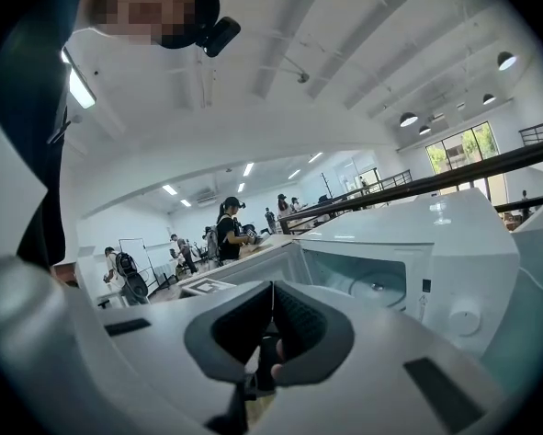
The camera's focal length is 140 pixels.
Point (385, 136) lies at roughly 3.954 m from the camera.
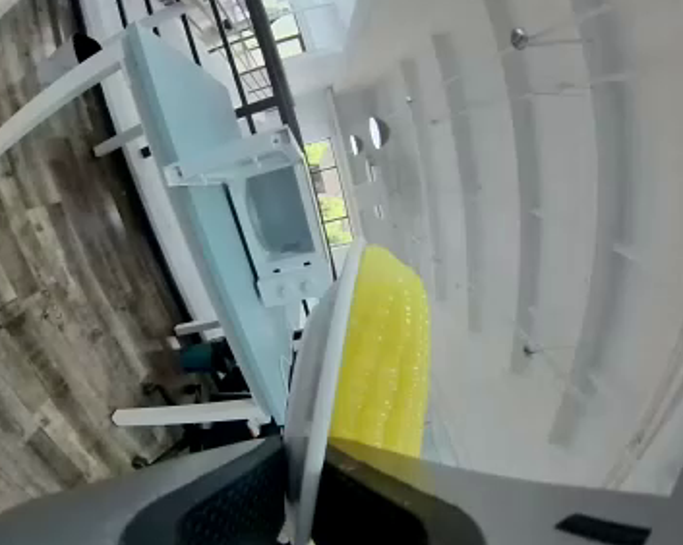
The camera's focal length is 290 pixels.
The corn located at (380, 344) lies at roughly 0.111 m from the camera.
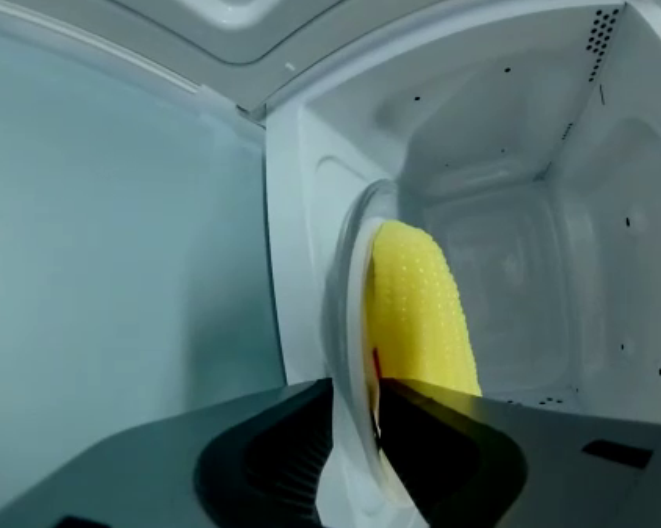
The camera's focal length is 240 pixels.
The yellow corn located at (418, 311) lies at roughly 0.101 m from the camera.
